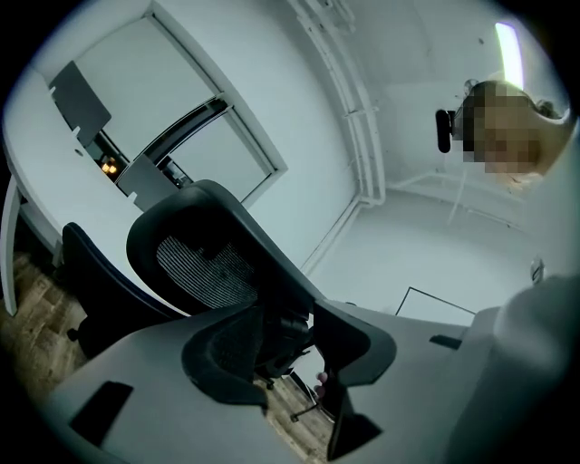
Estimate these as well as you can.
Is the separation between the spot at pixel (218, 126) and the camera under 6 feet?
(A) No (B) Yes
(B) Yes
How much more remote from the camera is the spot at pixel (392, 205) than the spot at pixel (238, 149)?
(A) 3 feet (B) 6 feet (C) 2 feet
(A) 3 feet
Looking at this photo, what's the depth of the spot at pixel (392, 197)?
(A) 7 feet (B) 11 feet (C) 4 feet (D) 17 feet
(A) 7 feet
How far is the spot at pixel (381, 213) from where the picture was taken?
(A) 12 feet (B) 21 feet (C) 4 feet (D) 7 feet
(D) 7 feet
How far is the spot at pixel (372, 208) from where the picture was taken?
(A) 7 feet (B) 34 feet (C) 3 feet (D) 15 feet
(A) 7 feet
